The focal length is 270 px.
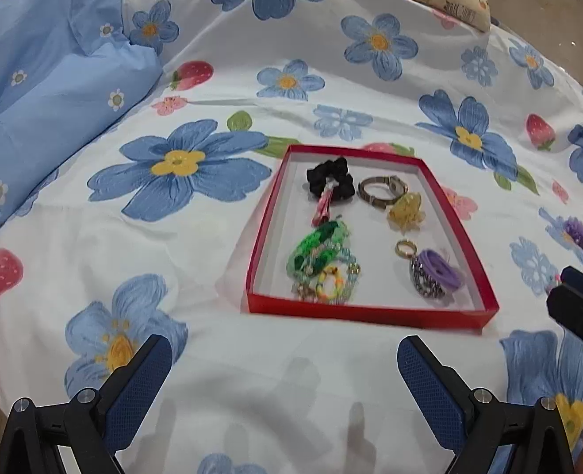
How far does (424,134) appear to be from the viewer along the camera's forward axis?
46.0 centimetres

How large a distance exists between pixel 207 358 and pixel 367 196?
264mm

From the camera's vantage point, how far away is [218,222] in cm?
28.0

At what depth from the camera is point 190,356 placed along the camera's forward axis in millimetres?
136

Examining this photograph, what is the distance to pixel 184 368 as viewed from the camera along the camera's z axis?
0.430 feet

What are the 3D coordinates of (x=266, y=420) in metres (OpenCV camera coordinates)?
(-0.013, 0.095, 0.118)

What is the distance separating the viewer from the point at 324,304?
0.592 feet

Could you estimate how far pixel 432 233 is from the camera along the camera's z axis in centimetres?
28.5

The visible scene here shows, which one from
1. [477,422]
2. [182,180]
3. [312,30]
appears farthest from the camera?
[312,30]

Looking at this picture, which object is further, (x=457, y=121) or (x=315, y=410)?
(x=457, y=121)

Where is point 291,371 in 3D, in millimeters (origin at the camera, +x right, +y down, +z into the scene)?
(0, 74, 137)

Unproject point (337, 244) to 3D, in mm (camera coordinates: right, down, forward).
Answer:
(42, 7, 251)

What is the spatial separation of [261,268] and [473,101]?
2.140 ft

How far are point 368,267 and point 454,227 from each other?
0.400 feet

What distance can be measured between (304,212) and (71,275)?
0.262 meters

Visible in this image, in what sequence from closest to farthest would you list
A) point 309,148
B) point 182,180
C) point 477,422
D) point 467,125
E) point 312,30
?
1. point 477,422
2. point 182,180
3. point 309,148
4. point 312,30
5. point 467,125

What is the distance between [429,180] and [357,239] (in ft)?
0.551

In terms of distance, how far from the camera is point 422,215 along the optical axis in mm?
282

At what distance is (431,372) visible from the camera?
0.247 ft

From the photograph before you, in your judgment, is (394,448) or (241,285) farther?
(241,285)

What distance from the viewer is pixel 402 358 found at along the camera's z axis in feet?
0.321

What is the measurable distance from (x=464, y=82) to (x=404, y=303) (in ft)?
1.989
